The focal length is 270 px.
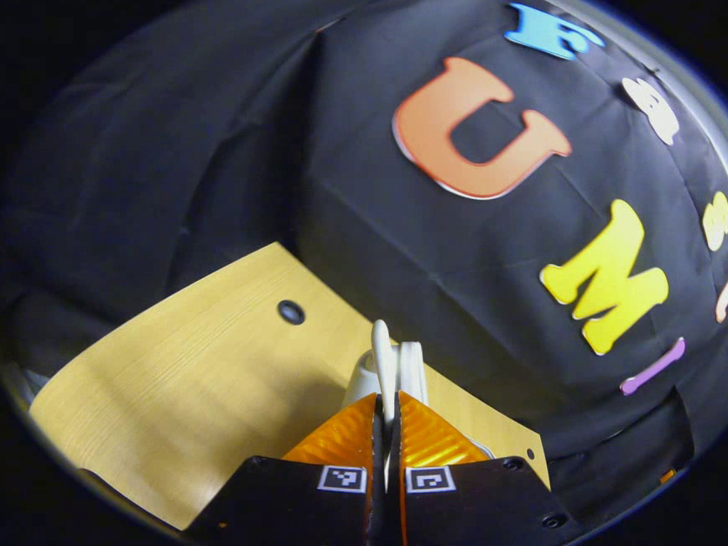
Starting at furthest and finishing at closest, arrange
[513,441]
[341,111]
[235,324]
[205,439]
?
[513,441] → [341,111] → [235,324] → [205,439]

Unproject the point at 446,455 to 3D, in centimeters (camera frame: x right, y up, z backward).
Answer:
(2.8, -7.5, -7.1)

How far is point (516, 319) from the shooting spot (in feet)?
1.57

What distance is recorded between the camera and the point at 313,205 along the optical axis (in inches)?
19.26

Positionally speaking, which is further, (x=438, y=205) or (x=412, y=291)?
(x=412, y=291)

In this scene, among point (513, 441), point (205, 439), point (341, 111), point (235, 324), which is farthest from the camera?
point (513, 441)

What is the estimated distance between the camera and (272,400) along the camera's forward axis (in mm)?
272

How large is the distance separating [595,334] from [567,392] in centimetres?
23.4

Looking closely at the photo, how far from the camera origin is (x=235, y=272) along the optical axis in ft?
1.30

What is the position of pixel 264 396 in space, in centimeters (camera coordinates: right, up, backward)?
(-12.3, -16.4, -27.1)

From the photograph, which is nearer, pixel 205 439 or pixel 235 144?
pixel 205 439

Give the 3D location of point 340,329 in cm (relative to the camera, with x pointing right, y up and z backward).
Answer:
(-4.3, -11.4, -46.7)

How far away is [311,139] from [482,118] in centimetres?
31.4

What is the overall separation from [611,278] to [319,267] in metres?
0.64

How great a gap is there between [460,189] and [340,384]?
414mm

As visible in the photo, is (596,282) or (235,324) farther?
(596,282)

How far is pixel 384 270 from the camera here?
1.666 ft

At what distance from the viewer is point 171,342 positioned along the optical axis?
238 millimetres

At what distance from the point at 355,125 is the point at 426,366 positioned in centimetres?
58.6

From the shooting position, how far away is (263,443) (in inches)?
8.55

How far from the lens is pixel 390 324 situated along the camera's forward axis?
553mm

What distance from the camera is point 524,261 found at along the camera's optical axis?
0.44 m

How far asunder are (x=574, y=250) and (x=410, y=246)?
1.104 ft
